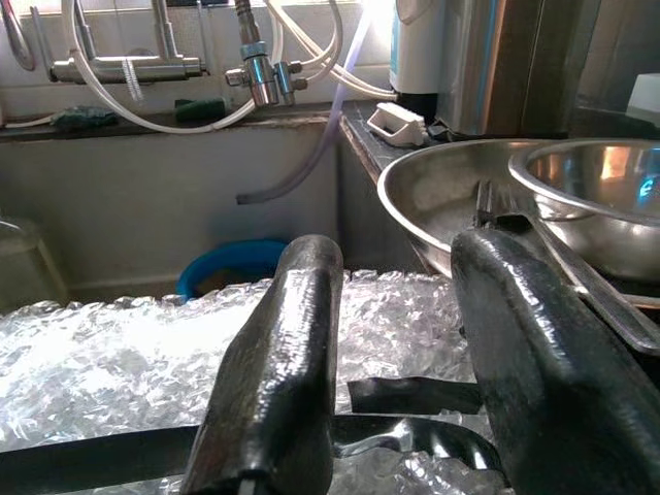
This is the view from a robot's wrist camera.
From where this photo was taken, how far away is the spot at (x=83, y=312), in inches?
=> 6.1 in.
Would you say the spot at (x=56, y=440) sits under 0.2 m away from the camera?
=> Yes.
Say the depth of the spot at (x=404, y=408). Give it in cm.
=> 11.4 cm.
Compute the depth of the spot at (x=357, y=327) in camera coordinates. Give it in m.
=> 0.134 m.
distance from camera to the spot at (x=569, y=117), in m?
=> 0.368 m.
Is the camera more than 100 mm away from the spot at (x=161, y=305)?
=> Yes.
